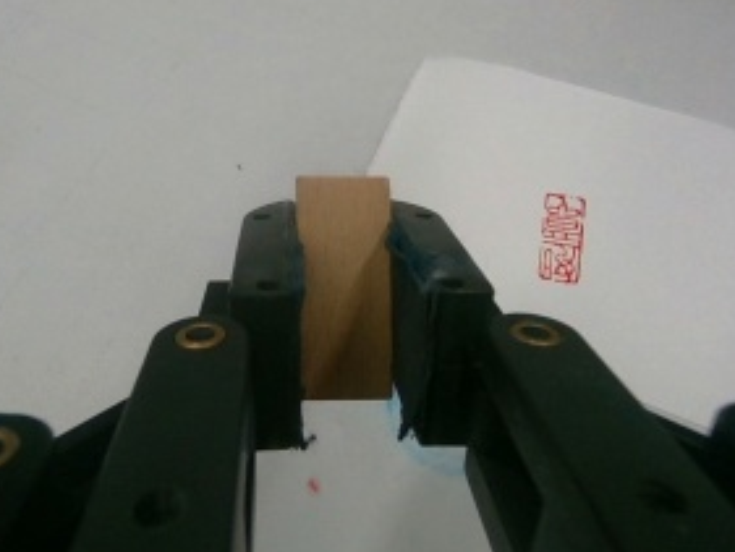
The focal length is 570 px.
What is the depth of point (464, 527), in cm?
16.4
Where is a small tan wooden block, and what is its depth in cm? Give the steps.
Pixel: (341, 202)
Endpoints: (342, 178), (346, 398)
Size in pixels = √((346 − 342)² + (398 − 178)²) = 220 px
Real size ≈ 3.9 cm
Depth = focal length × real size ÷ size in pixels = 570 × 3.9 ÷ 220 = 10.1 cm
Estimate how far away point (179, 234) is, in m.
0.21
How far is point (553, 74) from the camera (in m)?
0.21
